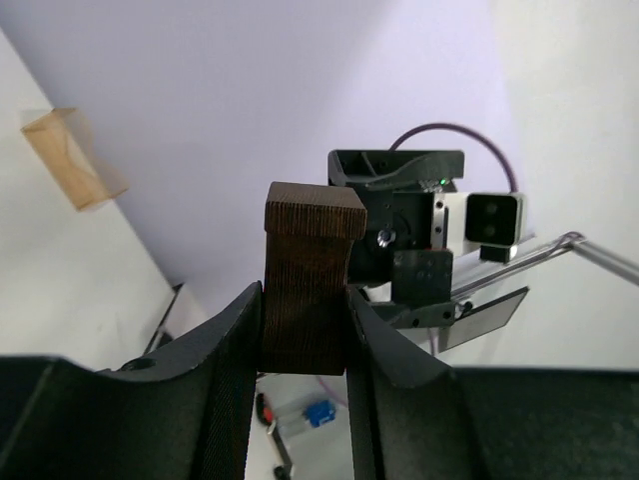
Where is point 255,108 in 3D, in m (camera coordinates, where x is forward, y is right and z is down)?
(0.793, -0.128, -0.272)

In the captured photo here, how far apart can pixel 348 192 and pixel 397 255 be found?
181 millimetres

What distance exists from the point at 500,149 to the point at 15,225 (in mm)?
943

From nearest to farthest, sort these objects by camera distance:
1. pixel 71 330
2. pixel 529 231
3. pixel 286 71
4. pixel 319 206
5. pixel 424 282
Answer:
1. pixel 319 206
2. pixel 424 282
3. pixel 71 330
4. pixel 286 71
5. pixel 529 231

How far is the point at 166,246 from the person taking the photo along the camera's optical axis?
87.8 centimetres

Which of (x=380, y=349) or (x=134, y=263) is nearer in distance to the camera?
(x=380, y=349)

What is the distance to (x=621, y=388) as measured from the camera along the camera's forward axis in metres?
0.032

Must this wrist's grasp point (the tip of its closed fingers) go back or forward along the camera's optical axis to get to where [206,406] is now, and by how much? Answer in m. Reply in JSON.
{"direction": "back", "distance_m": 0.076}

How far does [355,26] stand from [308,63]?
116 mm

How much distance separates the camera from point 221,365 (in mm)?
84

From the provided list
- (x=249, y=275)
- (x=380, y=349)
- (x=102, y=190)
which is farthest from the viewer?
(x=249, y=275)

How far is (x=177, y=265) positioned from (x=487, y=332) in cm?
81.5

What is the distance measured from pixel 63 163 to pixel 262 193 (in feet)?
1.217

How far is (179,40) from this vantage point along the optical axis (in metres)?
0.734

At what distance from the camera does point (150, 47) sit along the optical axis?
0.733 m

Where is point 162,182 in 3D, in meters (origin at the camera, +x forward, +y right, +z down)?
(0.825, -0.330, -0.127)

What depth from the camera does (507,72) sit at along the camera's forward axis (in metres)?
0.847

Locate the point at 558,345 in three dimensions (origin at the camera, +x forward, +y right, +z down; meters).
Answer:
(1.207, 0.751, 0.321)

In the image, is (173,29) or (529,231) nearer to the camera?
(173,29)

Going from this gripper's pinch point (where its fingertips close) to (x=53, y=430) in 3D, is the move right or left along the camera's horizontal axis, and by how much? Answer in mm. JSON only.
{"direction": "left", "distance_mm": 20}

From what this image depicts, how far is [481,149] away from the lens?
0.881 m

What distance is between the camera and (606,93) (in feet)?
2.973

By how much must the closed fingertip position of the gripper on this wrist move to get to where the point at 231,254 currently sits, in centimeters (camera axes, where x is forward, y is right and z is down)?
(75.6, -19.5, 1.0)

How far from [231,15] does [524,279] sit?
3.237 feet

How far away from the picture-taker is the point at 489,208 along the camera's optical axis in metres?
0.318

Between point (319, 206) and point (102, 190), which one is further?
point (102, 190)

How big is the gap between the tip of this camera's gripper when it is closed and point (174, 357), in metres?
0.076
